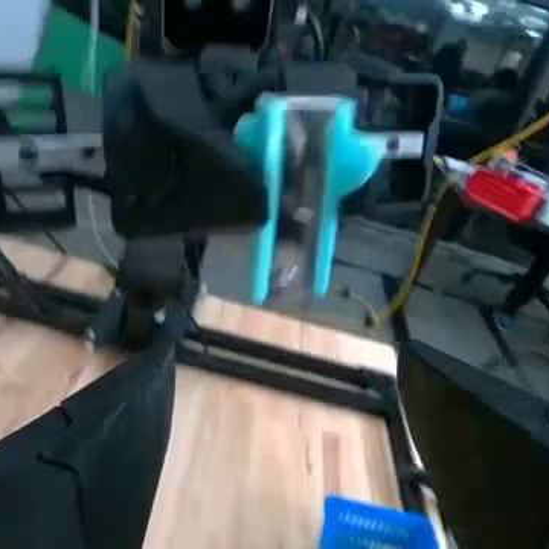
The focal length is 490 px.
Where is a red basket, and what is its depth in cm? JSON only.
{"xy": [504, 192], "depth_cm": 220.7}
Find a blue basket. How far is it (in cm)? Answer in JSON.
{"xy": [362, 525], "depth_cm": 48.5}
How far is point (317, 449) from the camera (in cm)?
60.9
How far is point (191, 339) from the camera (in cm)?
70.4
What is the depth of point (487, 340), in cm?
290.4
